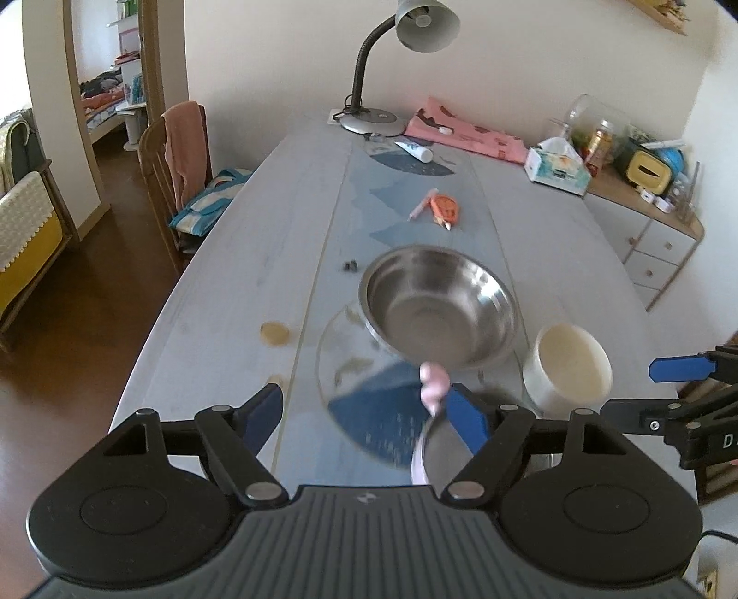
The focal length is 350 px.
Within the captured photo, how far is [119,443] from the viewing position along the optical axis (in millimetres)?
69

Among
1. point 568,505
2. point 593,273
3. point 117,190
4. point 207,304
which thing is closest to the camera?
point 568,505

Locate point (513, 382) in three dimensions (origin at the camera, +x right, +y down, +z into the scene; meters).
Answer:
(0.181, 0.091, 0.387)

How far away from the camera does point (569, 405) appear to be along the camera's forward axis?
319 millimetres

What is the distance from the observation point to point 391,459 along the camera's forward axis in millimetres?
317

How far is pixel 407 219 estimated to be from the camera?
1.902 ft

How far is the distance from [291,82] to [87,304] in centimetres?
134.6

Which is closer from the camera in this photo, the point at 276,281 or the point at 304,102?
the point at 276,281

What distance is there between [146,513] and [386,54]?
3.764ft

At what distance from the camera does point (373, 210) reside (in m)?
0.586

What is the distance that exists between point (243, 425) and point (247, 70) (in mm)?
1204

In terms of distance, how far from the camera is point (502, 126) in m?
0.977

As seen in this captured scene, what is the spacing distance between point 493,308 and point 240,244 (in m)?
0.374

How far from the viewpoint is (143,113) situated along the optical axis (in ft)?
7.148

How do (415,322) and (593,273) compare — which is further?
(593,273)

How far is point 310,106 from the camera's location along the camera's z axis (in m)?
0.998

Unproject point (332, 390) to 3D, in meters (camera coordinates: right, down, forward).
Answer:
(-0.035, 0.089, 0.360)

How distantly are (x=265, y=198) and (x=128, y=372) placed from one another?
101.5 centimetres

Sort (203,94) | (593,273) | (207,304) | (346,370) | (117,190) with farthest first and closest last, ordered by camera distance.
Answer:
(117,190)
(203,94)
(593,273)
(207,304)
(346,370)

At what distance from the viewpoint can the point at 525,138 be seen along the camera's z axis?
0.991 metres

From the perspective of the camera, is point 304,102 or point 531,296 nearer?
point 531,296

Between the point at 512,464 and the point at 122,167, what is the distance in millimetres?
3102

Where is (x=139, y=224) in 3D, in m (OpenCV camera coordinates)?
(-1.315, -0.487, 1.668)
